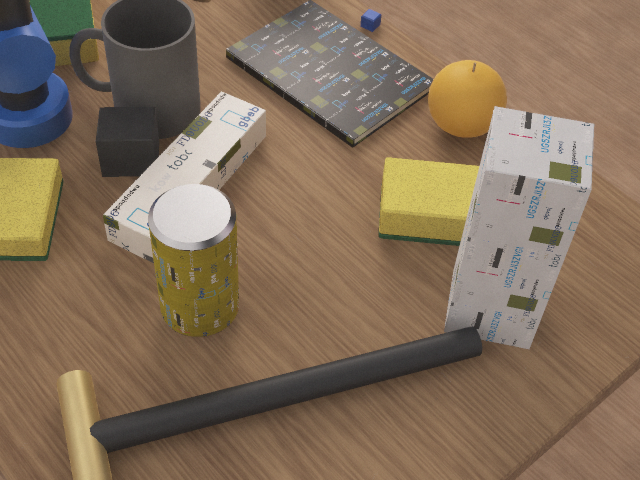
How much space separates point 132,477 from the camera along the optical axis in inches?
28.06

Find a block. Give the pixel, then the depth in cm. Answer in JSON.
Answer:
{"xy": [370, 20], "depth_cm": 104.7}

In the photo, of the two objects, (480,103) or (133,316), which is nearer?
(133,316)

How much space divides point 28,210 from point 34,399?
173mm

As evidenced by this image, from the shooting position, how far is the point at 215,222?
714 millimetres

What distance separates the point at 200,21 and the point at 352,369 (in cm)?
48.4

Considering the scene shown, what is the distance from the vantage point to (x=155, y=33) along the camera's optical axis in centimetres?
94.1

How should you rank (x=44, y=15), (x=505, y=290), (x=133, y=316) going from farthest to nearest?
(x=44, y=15), (x=133, y=316), (x=505, y=290)

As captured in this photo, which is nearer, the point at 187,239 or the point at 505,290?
the point at 187,239

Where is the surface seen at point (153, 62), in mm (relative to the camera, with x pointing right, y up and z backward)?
(-150, 160, -865)

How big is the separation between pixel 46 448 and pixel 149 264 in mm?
187

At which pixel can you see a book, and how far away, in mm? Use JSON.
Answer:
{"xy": [331, 72], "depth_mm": 995}

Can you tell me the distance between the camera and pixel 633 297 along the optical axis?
84.1 centimetres

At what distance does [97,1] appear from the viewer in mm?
1071

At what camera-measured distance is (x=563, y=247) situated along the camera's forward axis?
2.289 feet

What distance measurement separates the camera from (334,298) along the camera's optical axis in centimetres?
82.6

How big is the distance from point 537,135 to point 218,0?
522mm

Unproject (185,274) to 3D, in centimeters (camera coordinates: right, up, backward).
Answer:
(-10.1, -2.6, -72.4)

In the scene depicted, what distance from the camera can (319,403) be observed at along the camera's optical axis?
29.91 inches
